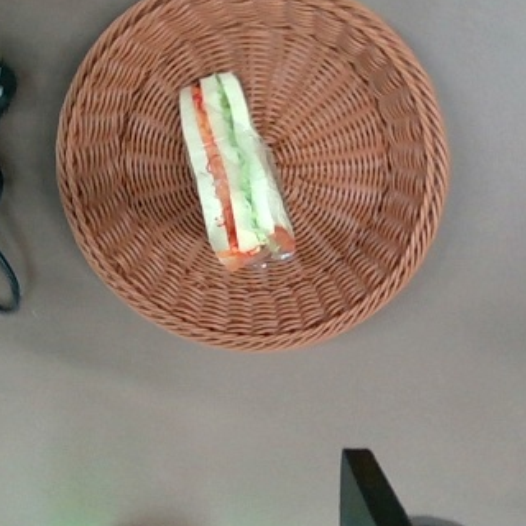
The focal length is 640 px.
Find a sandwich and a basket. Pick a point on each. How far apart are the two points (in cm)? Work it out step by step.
Sandwich: at (235, 173), depth ≈ 43.6 cm
Basket: at (359, 74), depth ≈ 49.0 cm
Gap across the image ≈ 12.3 cm
Depth gap = 49.0 − 43.6 = 5.4 cm
Straight-line distance = √(gap across the image² + depth gap²) = √(12.3² + 5.4²) = 13.4 cm
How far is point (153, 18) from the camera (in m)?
0.449
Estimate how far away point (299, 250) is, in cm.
53.2
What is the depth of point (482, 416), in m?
0.583
